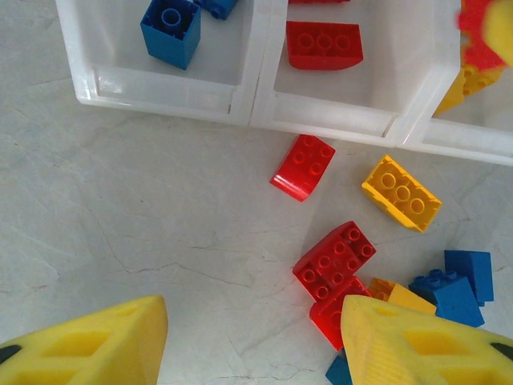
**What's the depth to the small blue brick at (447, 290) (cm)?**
approximately 23.9cm

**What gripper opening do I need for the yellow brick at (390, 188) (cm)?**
approximately 3.5cm

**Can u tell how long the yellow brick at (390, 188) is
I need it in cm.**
approximately 6.3cm

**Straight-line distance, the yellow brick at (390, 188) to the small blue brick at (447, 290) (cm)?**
approximately 8.9cm

